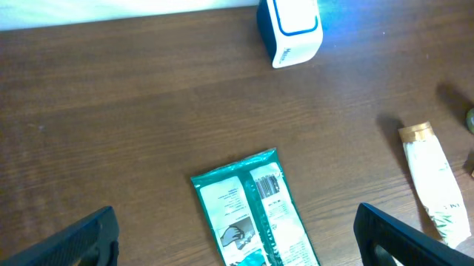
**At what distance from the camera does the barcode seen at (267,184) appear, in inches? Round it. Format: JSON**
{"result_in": 15}

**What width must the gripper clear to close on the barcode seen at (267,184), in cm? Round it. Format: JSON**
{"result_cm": 3}

